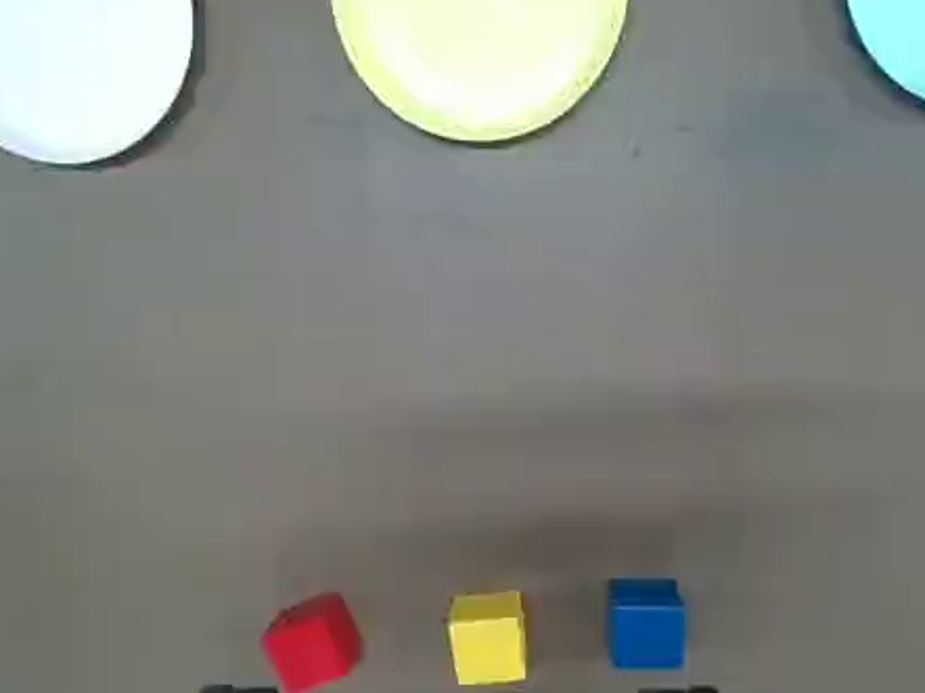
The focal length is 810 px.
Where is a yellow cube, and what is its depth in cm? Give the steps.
Position in the image: (488, 624)
Edges: (484, 595), (491, 683)
Apparent span = √((491 - 484)² + (683 - 595)²) = 88 px
Physical span ≈ 6.2 cm
Depth = focal length · physical span / apparent span = 810 · 6.2 / 88 = 57.1 cm
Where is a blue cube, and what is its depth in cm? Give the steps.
Position in the image: (645, 608)
Edges: (647, 578), (647, 668)
Apparent span = 668 - 578 = 90 px
Physical span ≈ 6.3 cm
Depth = focal length · physical span / apparent span = 810 · 6.3 / 90 = 56.7 cm
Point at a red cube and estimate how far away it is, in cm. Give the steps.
Position in the image: (310, 641)
Edges: (271, 660), (354, 625)
Apparent span = √((354 - 271)² + (660 - 625)²) = 90 px
Physical span ≈ 6.3 cm
Depth = focal length · physical span / apparent span = 810 · 6.3 / 90 = 56.7 cm
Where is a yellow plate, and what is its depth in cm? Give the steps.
Position in the image: (478, 38)
Edges: (342, 40), (616, 40)
Apparent span = 616 - 342 = 274 px
Physical span ≈ 17.2 cm
Depth = focal length · physical span / apparent span = 810 · 17.2 / 274 = 50.8 cm
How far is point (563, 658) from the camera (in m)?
0.620
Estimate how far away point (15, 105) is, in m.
0.534
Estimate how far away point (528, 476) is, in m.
0.587
